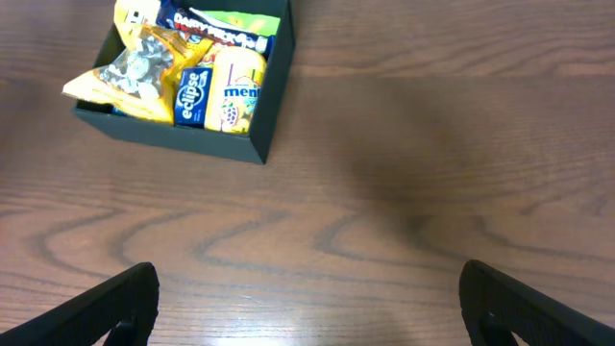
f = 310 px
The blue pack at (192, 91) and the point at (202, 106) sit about 0.9 inches from each other.
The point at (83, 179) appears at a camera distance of 14.9 inches.
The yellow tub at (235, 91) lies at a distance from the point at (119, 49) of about 6.6 inches.
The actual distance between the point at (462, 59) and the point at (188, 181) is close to 14.9 inches.
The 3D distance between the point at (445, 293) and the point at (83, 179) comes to 17.2 inches.
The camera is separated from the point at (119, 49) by 14.7 inches.
